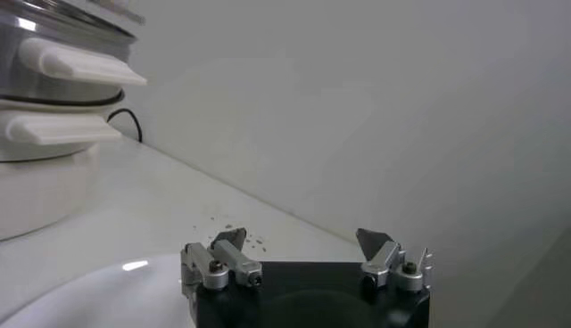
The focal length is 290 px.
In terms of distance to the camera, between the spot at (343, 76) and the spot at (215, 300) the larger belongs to the spot at (343, 76).
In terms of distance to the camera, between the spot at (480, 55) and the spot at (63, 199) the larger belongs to the spot at (480, 55).
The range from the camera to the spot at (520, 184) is 50.2 cm.
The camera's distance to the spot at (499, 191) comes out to 51.1 cm.
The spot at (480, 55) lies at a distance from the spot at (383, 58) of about 15.3 cm.
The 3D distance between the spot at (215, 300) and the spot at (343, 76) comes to 47.2 cm.
